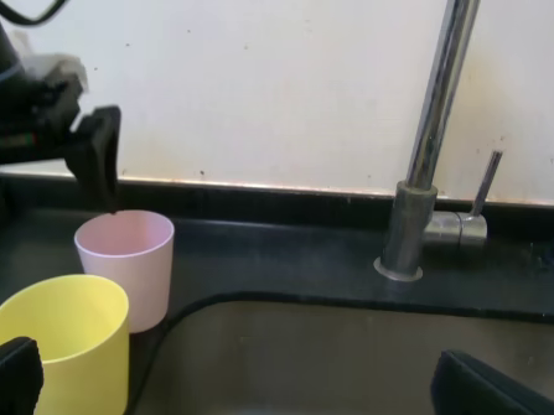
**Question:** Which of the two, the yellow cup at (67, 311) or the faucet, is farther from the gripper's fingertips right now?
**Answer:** the faucet

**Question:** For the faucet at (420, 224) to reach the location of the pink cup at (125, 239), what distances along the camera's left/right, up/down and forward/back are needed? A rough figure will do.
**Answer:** left by 0.27m, down by 0.01m, back by 0.03m

